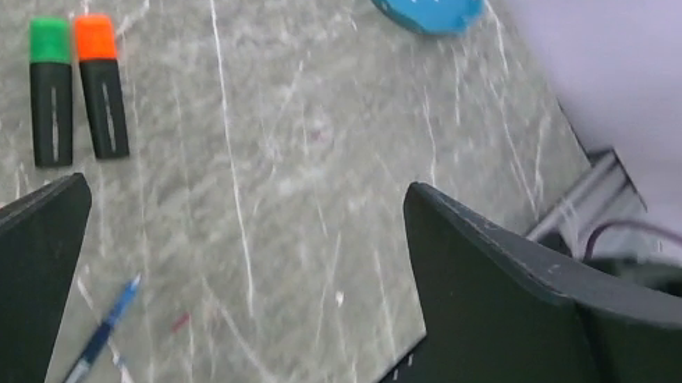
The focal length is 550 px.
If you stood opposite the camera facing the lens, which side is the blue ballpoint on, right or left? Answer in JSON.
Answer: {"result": "right"}
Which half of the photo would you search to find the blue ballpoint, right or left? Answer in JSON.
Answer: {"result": "left"}
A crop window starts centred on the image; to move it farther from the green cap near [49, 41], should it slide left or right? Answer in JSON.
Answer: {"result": "right"}
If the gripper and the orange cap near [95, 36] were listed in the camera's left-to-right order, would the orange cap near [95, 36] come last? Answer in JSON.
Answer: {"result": "no"}
